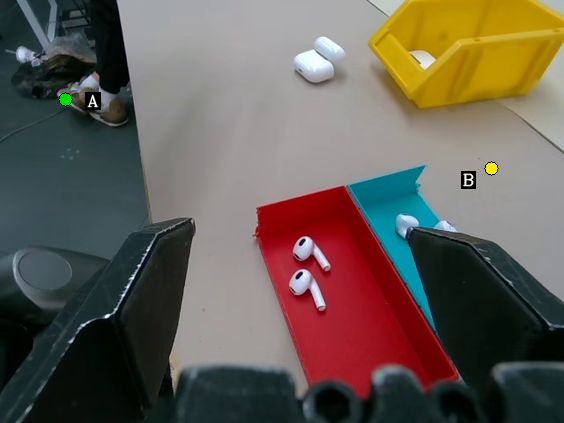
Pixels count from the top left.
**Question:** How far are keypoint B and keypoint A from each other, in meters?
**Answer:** 1.827m

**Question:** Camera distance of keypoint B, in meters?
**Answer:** 0.324m

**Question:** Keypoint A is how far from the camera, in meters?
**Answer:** 1.618m

